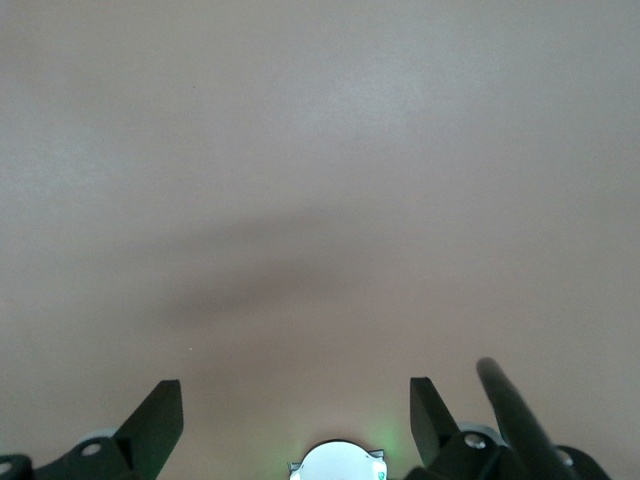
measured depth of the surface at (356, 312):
67.2 cm.
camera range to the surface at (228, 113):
59.6 cm.
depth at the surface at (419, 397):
14.4 cm.
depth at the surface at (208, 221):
63.7 cm.
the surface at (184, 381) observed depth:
70.8 cm.
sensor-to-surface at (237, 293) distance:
66.6 cm.
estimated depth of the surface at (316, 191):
62.3 cm.
